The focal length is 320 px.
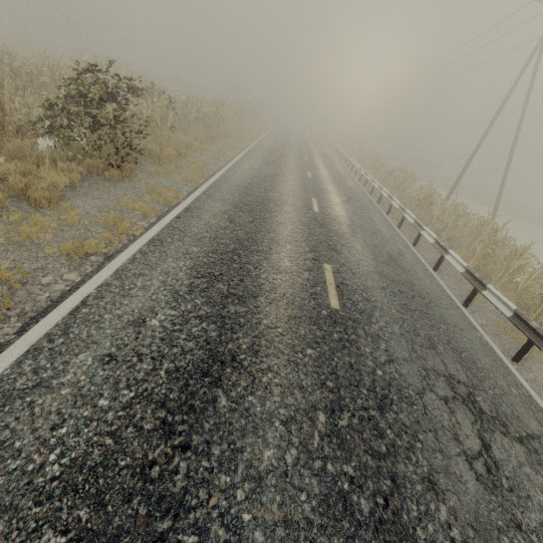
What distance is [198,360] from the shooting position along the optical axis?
3.72 metres

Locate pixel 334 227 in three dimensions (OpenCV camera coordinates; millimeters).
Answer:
(1958, -1363, 9763)

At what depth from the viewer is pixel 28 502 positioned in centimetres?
226

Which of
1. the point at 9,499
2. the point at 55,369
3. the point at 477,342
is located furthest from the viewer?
the point at 477,342

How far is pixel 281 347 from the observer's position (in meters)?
4.28

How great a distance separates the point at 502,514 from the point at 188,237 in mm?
6054

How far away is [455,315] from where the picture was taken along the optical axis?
7.05m

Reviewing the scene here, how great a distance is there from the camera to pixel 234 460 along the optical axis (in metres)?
2.82

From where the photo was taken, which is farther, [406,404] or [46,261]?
[46,261]

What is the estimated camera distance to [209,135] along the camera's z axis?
1768 cm

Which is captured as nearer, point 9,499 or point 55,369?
point 9,499

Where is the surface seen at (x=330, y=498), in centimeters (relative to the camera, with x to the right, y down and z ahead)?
(52, 197, 274)

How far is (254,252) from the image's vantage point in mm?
6610

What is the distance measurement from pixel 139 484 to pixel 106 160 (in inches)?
340

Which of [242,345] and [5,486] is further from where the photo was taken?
[242,345]

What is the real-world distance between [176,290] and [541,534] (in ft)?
16.4

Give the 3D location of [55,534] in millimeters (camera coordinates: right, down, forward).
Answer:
(-1402, 1711, 2144)

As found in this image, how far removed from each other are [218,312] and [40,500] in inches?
105

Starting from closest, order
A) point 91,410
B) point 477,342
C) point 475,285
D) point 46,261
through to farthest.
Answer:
1. point 91,410
2. point 46,261
3. point 477,342
4. point 475,285

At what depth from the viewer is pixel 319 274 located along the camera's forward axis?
6.56 m

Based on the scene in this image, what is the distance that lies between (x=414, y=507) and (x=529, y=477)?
73.5 inches
